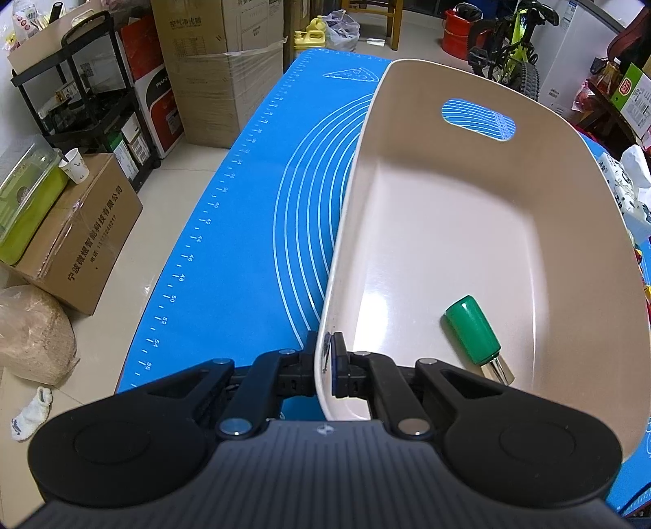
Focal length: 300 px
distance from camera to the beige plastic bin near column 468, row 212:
11 inches
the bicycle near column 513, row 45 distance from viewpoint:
26 inches
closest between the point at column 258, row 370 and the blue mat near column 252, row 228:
The point at column 258, row 370
